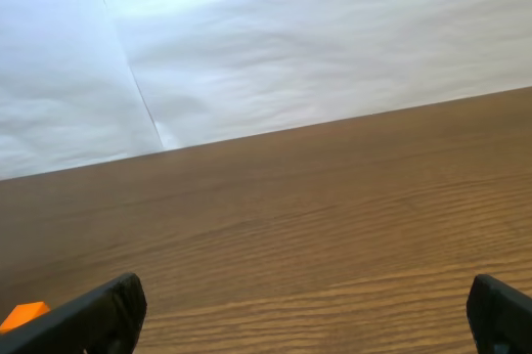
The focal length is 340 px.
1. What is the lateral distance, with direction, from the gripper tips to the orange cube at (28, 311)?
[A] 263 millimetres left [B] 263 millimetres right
[A]
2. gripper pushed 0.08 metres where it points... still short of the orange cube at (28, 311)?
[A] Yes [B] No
[A]
